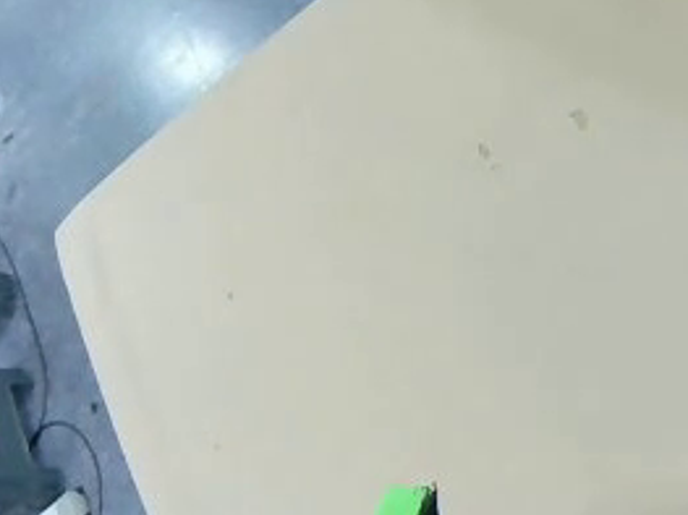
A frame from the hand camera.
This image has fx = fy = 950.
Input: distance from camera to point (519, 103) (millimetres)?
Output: 517
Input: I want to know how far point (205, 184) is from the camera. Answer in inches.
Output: 24.9
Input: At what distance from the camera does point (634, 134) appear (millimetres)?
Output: 477
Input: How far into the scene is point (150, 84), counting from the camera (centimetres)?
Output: 195.9
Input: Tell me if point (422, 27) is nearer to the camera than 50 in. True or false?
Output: True.
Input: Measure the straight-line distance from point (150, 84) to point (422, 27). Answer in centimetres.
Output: 148.8
